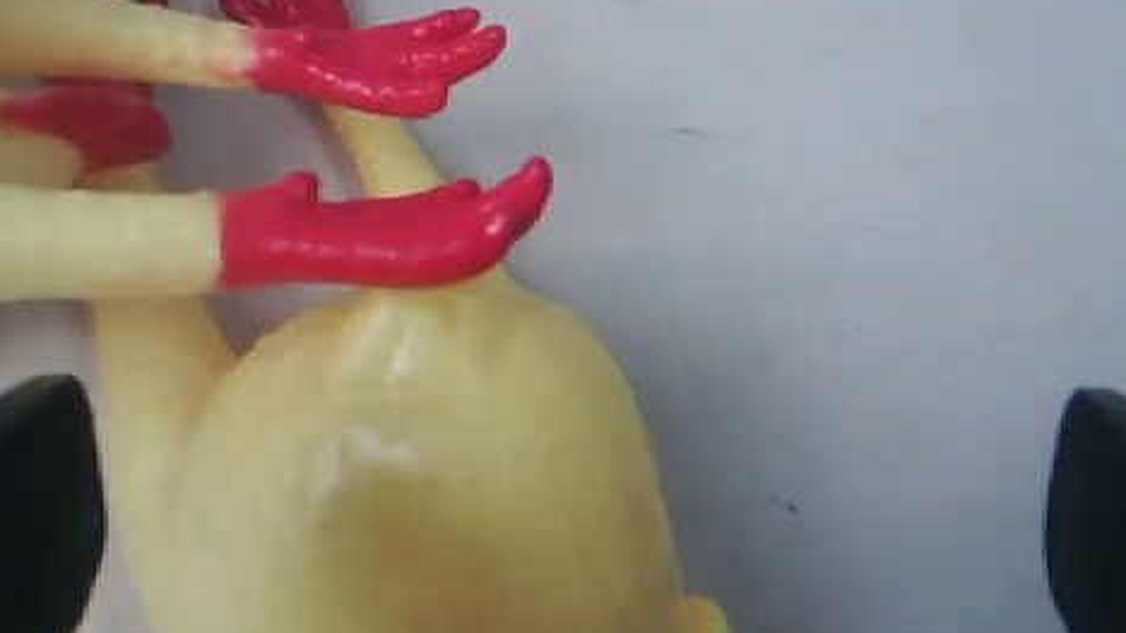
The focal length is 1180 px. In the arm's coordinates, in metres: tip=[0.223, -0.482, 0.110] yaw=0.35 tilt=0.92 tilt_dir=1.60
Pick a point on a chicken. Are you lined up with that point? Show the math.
Chicken: at (393, 516)
Going straight down, the gripper lands at: (427, 553)
Offset right in the image ≈ -0.005 m
Offset up in the image ≈ 0.005 m
Image right, in the arm's axes = (cos(yaw), sin(yaw)) = (cos(0.35), sin(0.35)) = (0.939, 0.343)
Image up, in the arm's axes = (-sin(yaw), cos(yaw)) = (-0.343, 0.939)
Move = offset right × image right + offset up × image up = -0.005 × (0.939, 0.343) + 0.005 × (-0.343, 0.939) = (-0.006, 0.003) m
Goal = tip + move = (0.223, -0.482) + (-0.006, 0.003) = (0.217, -0.479) m
Length of the move = √((-0.006)² + 0.003²) = 0.007 m
Lined up (within 0.02 m)? 0.007 < 0.02, so yes
